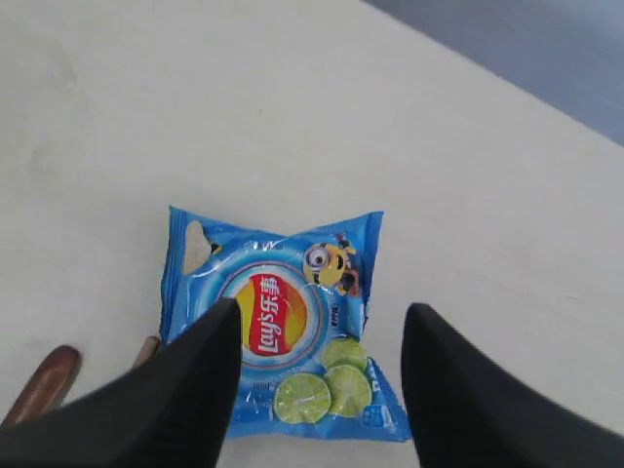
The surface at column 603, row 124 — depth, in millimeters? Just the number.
730

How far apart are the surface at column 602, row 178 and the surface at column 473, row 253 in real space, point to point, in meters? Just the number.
0.17

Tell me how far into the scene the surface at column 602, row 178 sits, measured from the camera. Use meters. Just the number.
0.43

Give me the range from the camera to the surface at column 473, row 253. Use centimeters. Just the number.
35

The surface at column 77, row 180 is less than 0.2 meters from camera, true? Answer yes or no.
no

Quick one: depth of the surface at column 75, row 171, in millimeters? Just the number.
284

